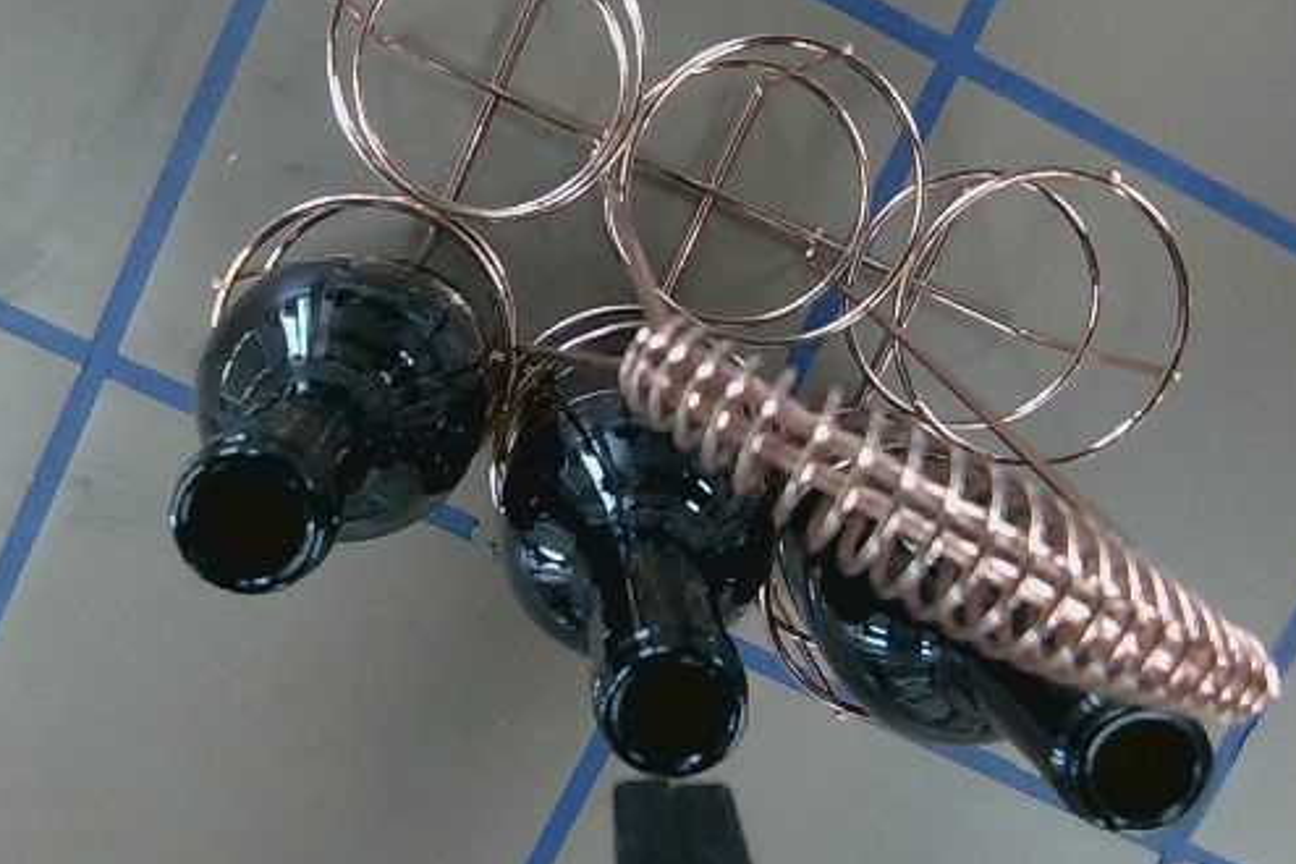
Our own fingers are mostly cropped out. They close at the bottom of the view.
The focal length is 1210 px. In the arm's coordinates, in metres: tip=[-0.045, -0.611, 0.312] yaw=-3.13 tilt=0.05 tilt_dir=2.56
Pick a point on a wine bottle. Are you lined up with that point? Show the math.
Wine bottle: at (341, 386)
Where the gripper would land: (649, 755)
Gap right in the picture ≈ -0.057 m
Gap up in the picture ≈ 0.054 m
Picture right, in the arm's axes = (cos(yaw), sin(yaw)) = (cos(-3.13), sin(-3.13)) = (-1.000, -0.012)
Picture up, in the arm's axes = (-sin(yaw), cos(yaw)) = (0.012, -1.000)
Move = gap right × picture right + gap up × picture up = -0.057 × (-1.000, -0.012) + 0.054 × (0.012, -1.000) = (0.058, -0.053) m
Goal = tip + move = (-0.045, -0.611) + (0.058, -0.053) = (0.013, -0.664) m
Distance to move = √(0.058² + (-0.053)²) = 0.079 m
Lined up (within 0.02 m)? 0.079 ≥ 0.02, so no
